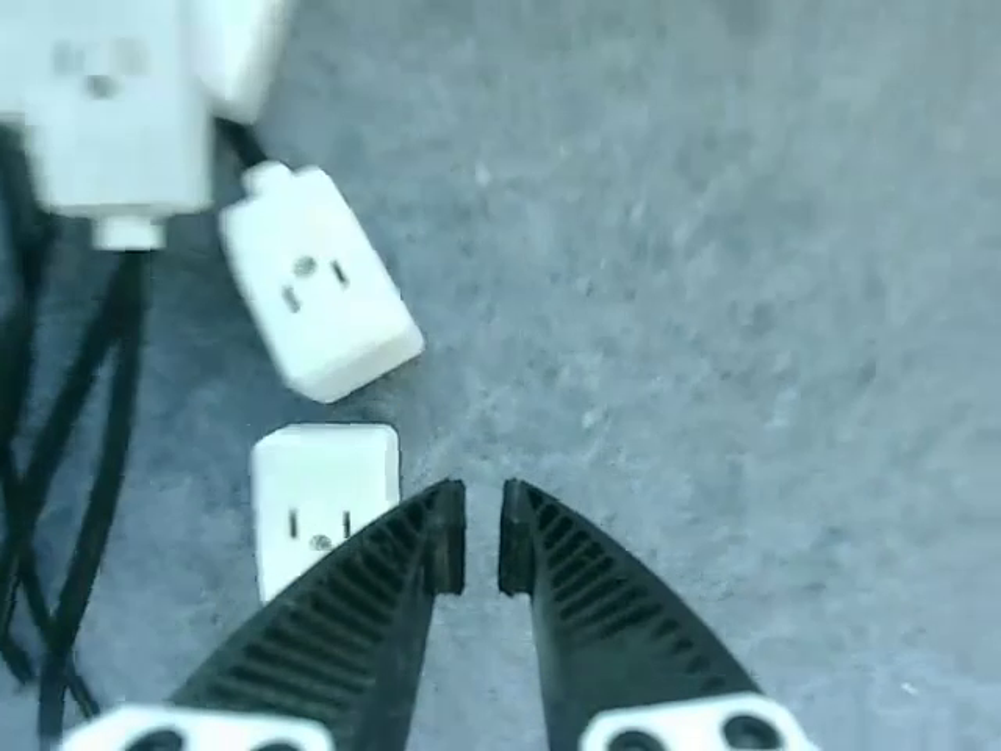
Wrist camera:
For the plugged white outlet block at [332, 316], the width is 32 millimetres.
